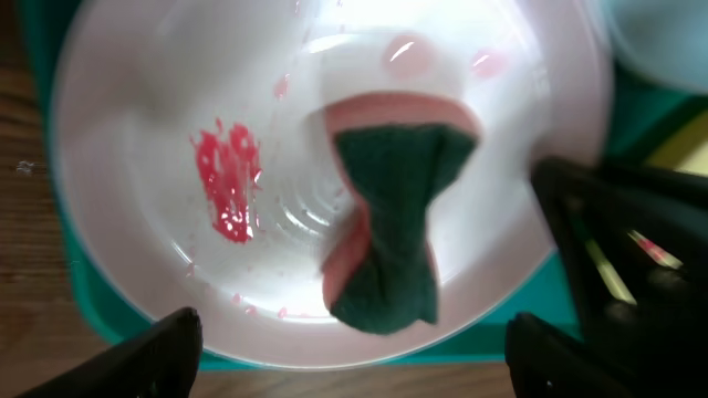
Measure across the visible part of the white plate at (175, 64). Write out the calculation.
Physical span ≈ 17.3 cm
Edges: (59, 184), (527, 184)
Span in pixels = 527 - 59 = 468 px
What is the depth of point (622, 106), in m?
0.16
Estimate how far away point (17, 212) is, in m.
0.13
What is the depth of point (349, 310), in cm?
14.3
